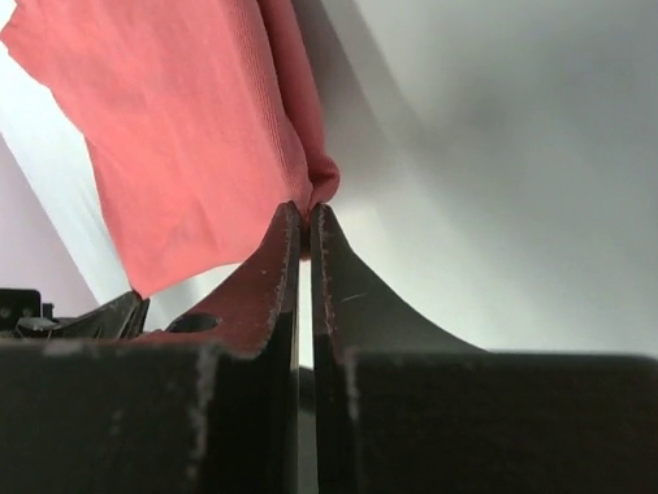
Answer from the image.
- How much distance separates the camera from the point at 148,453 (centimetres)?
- It's 3.8cm away.
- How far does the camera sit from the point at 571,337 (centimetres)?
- I'd say 16.2cm.
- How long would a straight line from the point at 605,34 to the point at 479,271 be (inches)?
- 3.2in or so.
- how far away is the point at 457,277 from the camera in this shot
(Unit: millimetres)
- The depth is 184mm.
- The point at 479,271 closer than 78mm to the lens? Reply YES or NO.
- NO
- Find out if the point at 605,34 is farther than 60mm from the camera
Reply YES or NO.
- YES
